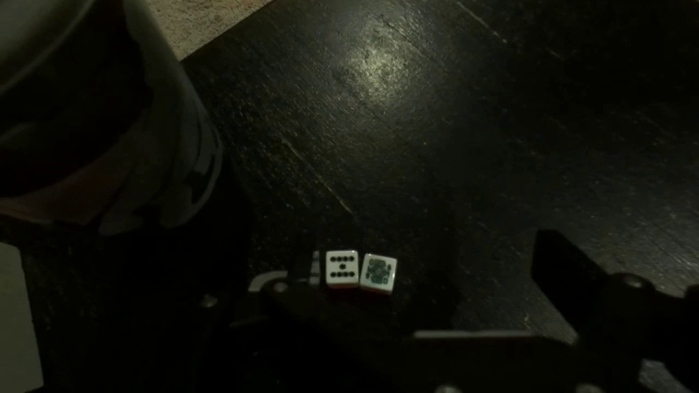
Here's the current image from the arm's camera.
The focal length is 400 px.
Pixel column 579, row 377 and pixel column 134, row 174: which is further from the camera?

pixel column 134, row 174

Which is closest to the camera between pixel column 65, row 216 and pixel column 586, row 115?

pixel column 65, row 216

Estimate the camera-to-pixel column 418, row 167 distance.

22.5 centimeters

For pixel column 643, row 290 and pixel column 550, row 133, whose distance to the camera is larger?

pixel column 550, row 133

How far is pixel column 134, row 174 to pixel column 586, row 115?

23.2 centimeters

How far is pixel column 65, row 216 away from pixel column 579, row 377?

13.5 centimeters

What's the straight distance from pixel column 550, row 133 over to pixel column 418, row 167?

7.8 centimeters

